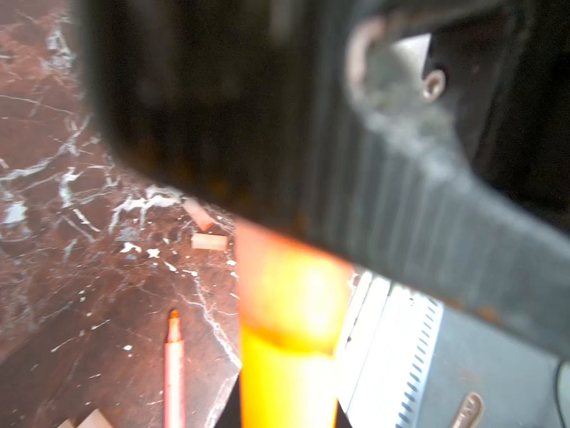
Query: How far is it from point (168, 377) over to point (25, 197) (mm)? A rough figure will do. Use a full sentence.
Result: Point (25, 197) lies at a distance from point (168, 377) of about 212 mm.
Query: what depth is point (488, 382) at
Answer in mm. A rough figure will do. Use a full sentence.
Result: Point (488, 382) appears at a camera distance of 332 mm.
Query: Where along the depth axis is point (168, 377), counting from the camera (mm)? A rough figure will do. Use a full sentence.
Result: The distance between the lens and point (168, 377) is 223 mm.
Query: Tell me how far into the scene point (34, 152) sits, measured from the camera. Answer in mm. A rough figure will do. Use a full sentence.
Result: From the lens, point (34, 152) is about 247 mm away.
